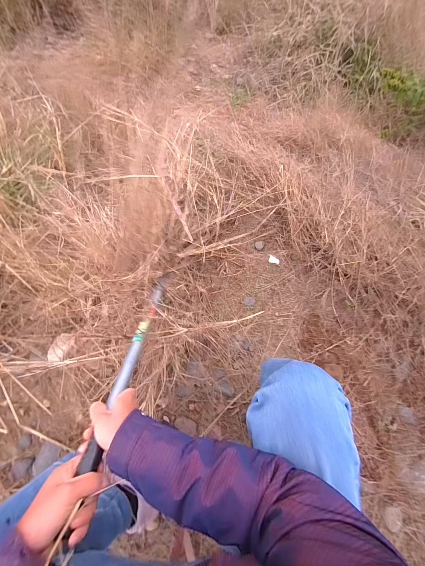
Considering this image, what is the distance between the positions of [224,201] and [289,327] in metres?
0.563

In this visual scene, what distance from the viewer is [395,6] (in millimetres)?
1382

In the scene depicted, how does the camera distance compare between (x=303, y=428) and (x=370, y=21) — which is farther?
(x=370, y=21)

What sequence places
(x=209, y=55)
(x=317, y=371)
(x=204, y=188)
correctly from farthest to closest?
(x=209, y=55), (x=204, y=188), (x=317, y=371)

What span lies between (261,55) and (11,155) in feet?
5.749

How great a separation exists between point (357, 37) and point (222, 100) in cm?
87.3

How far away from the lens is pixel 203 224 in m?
0.834

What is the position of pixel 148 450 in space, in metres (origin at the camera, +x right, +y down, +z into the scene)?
(-0.088, 0.232, 0.343)

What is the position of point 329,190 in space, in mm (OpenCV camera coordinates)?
(482, -383, 972)

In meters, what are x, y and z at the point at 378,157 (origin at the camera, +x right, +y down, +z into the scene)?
(0.769, -0.584, 1.087)

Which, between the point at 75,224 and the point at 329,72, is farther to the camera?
the point at 329,72

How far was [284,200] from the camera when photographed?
94.5cm

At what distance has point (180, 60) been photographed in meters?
1.693

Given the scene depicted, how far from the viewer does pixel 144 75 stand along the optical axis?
1439 millimetres

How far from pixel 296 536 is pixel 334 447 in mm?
120

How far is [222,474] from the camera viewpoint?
0.322m

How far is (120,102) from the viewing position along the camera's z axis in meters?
1.190

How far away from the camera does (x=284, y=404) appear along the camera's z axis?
0.358 metres

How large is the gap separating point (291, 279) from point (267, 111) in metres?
1.115

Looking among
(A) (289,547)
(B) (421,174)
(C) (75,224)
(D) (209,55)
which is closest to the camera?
(A) (289,547)

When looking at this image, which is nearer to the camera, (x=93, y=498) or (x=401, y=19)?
(x=93, y=498)

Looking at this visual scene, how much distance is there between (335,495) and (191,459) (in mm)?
181

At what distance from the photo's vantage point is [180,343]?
0.655 m
